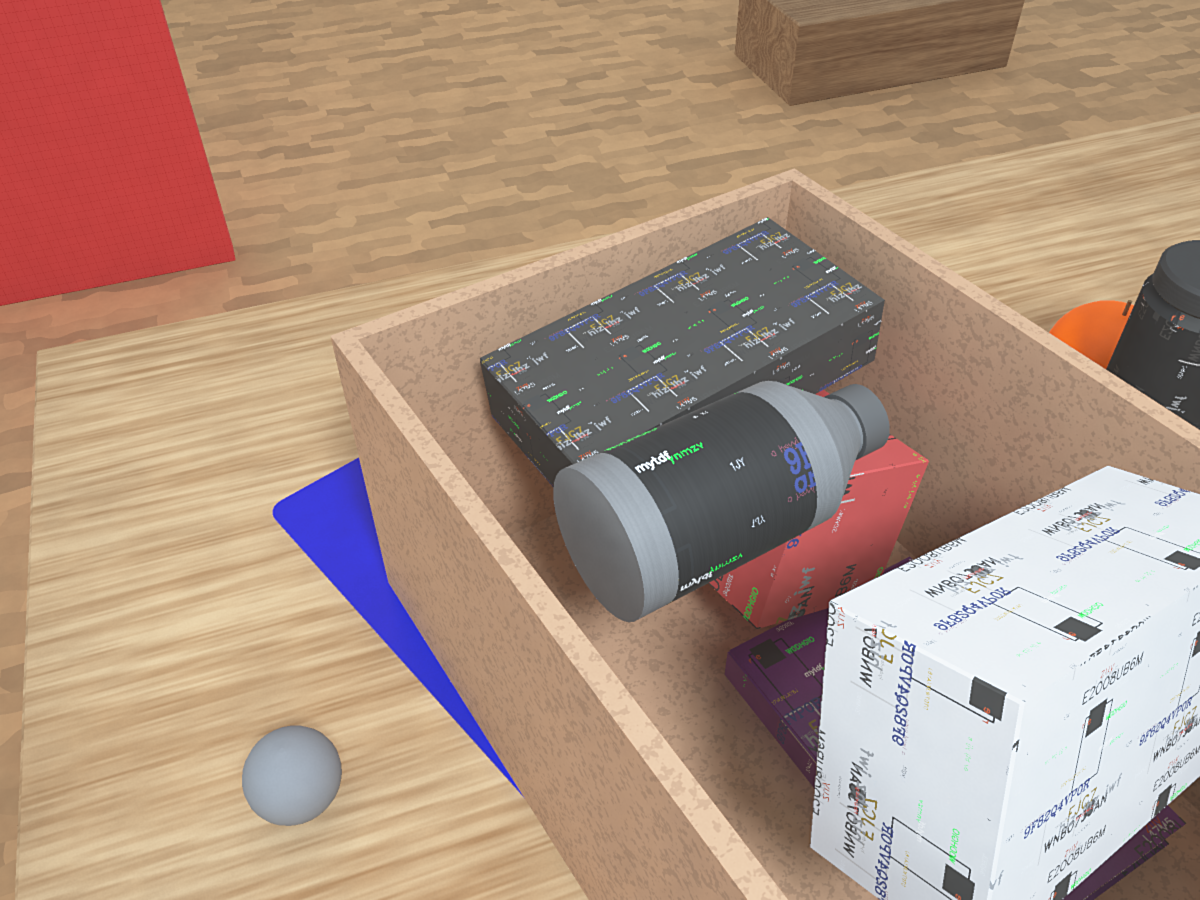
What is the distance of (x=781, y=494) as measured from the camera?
1.269 ft

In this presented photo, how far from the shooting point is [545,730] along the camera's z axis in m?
0.39

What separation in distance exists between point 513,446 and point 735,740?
0.18 m

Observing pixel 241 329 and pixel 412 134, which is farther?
pixel 412 134

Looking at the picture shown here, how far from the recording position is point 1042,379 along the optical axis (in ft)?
1.47

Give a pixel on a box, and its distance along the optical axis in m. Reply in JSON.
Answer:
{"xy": [682, 345], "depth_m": 0.470}

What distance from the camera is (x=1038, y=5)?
3.23 metres

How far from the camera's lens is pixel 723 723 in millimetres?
500

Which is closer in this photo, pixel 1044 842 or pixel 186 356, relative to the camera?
pixel 1044 842

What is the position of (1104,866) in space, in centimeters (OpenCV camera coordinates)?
(20.8, 17.2, 42.9)

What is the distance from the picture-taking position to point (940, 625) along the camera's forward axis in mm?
288

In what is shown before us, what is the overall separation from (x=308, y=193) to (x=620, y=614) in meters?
2.27

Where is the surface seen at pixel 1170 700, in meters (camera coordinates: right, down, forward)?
(0.176, 0.077, 0.321)

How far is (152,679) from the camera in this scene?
52.4 centimetres

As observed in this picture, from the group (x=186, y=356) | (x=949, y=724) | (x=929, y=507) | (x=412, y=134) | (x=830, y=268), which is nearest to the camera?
(x=949, y=724)

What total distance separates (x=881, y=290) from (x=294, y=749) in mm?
348

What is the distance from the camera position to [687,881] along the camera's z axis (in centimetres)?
31.3

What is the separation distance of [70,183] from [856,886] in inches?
81.36
